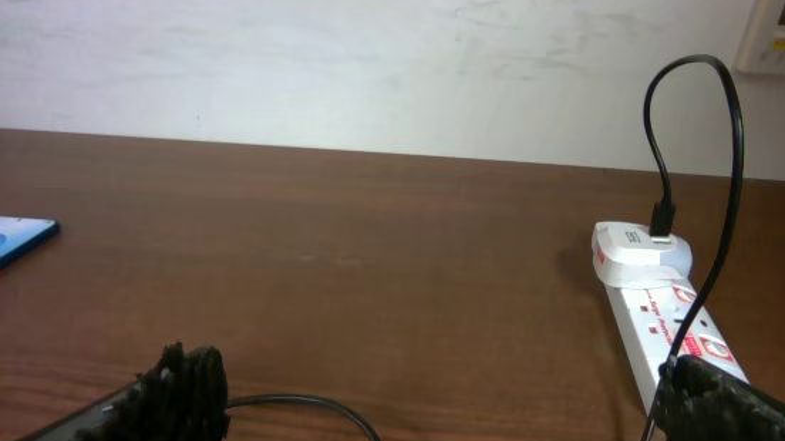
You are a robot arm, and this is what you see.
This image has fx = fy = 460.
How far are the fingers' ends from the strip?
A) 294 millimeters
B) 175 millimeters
A)
